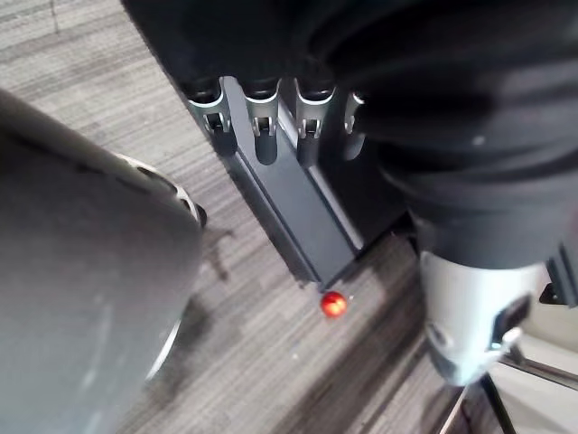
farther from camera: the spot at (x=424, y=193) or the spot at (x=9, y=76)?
The spot at (x=9, y=76).
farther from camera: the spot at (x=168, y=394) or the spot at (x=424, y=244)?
The spot at (x=168, y=394).
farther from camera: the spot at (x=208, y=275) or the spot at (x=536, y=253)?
The spot at (x=208, y=275).
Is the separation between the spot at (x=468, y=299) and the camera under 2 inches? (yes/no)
No.
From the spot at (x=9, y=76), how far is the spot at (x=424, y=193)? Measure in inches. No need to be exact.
Approximately 28 inches.
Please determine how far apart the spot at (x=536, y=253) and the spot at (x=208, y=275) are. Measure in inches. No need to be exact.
Approximately 23 inches.
